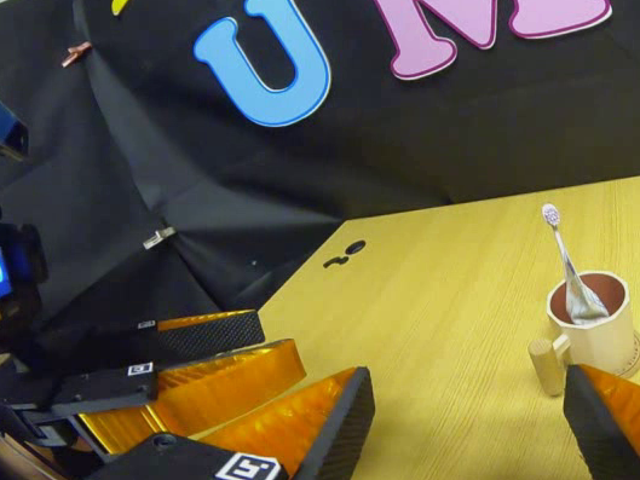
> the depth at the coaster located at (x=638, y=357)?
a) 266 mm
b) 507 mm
a) 266 mm
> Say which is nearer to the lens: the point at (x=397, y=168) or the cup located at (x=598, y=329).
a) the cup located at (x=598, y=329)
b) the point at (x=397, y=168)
a) the cup located at (x=598, y=329)
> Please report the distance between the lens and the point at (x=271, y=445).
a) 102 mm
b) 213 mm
a) 102 mm
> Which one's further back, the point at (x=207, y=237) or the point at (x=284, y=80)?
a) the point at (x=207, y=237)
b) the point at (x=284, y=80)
a) the point at (x=207, y=237)
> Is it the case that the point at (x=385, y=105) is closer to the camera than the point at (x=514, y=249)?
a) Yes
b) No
b) No
